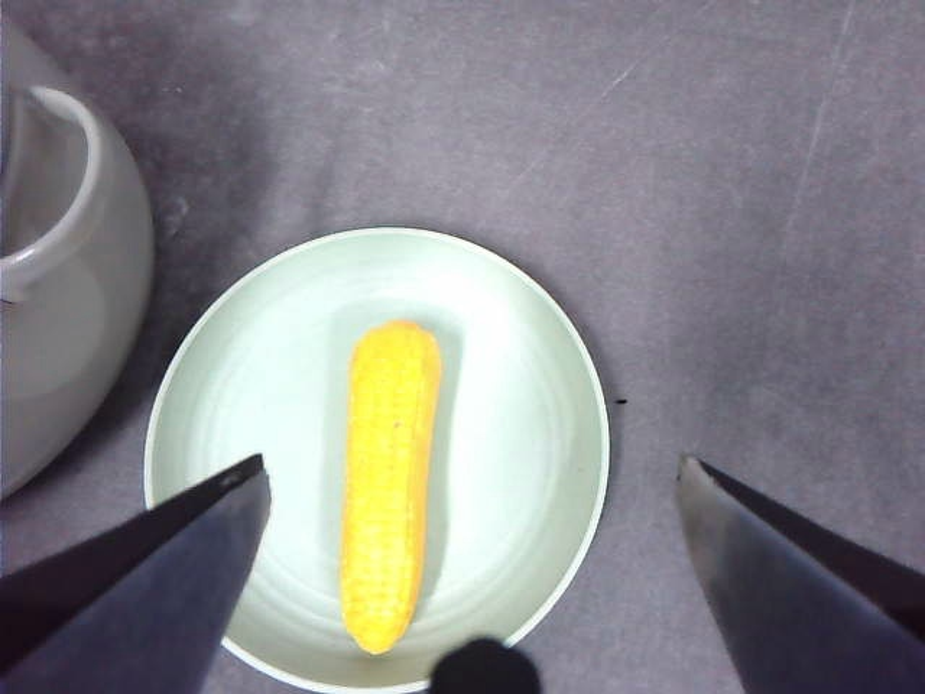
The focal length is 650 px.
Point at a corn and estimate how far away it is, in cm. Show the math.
Pixel: (396, 357)
Edges: (369, 651), (400, 321)
Span in the image = √((400 − 369)² + (651 − 321)²) = 331 px
Real span ≈ 13.3 cm
Depth = focal length × real span ÷ span in the image = 650 × 13.3 ÷ 331 = 26.1 cm
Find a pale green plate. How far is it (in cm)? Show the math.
Pixel: (255, 383)
Edges: (274, 259), (482, 634)
Span in the image = √((482 − 274)² + (634 − 259)²) = 429 px
Real span ≈ 19.0 cm
Depth = focal length × real span ÷ span in the image = 650 × 19.0 ÷ 429 = 28.8 cm
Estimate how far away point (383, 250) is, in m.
0.31
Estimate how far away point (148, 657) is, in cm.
9.0
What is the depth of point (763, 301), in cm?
32.1
